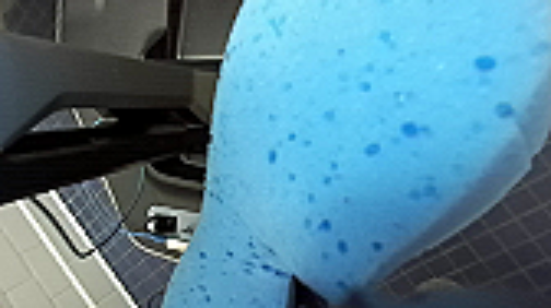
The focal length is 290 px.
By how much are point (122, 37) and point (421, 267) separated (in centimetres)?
77.9

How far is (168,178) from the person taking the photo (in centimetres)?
41.8

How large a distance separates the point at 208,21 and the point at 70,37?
0.823ft

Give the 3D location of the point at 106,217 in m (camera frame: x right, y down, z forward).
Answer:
(-0.548, 0.209, 0.971)

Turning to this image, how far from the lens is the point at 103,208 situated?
96.8 centimetres

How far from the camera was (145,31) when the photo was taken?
1.450 feet

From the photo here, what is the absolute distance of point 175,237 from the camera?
17.51 inches

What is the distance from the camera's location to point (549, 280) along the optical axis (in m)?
0.599

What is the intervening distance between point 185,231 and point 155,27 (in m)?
0.318

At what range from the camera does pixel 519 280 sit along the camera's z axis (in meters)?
0.617

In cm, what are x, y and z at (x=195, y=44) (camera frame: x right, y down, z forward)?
(-11.5, -17.8, 45.3)

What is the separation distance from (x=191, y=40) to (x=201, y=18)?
38mm

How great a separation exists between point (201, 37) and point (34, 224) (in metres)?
0.914

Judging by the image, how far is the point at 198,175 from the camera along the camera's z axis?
0.417 m

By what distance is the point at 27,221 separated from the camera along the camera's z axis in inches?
36.19

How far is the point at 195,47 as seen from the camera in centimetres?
45.3

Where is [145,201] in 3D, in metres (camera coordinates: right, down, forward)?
(-0.199, 0.074, 0.469)

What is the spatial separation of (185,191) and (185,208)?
0.086 ft
